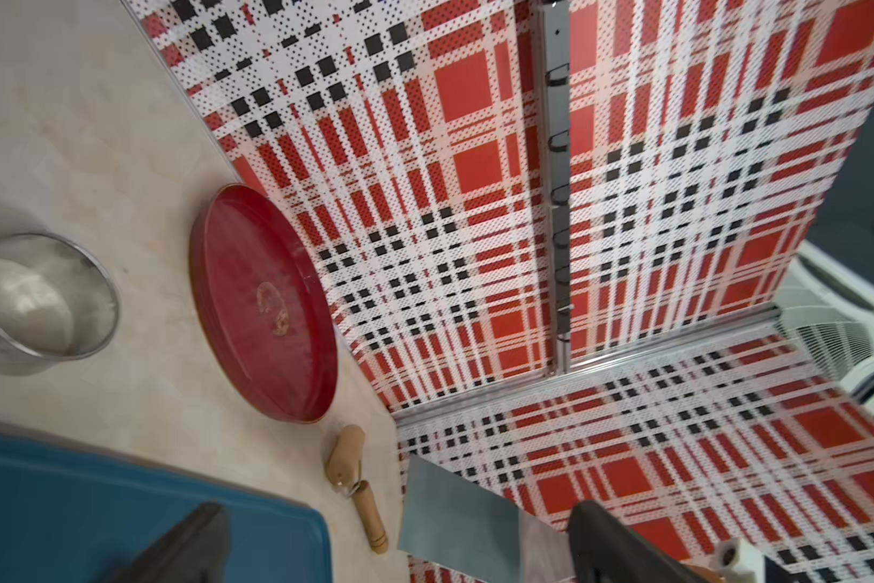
Query: How far past the fingertips, in the pointing direction, is the shiny spatula blade near (465, 529)?
Result: 0.139 meters in the pointing direction.
Query: Gripper needs to face the shiny spatula blade near (465, 529). What's the shift across and up/down?
Result: The move is 0.062 meters to the right and 0.205 meters down.
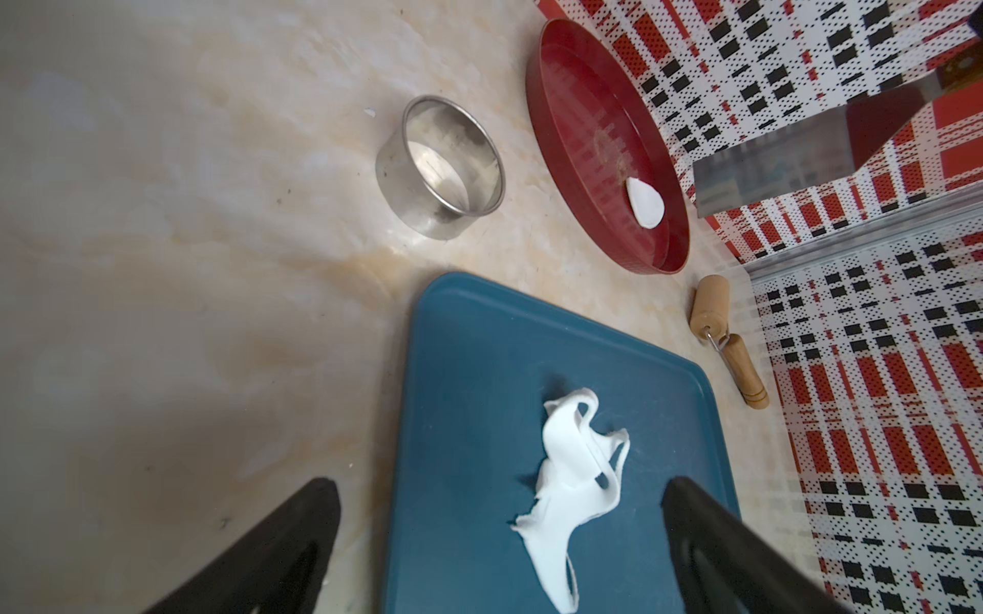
Query: How far past the fingertips, in the pointing direction, is the dark blue plastic tray near (503, 352)?
Result: 0.116 meters in the pointing direction.
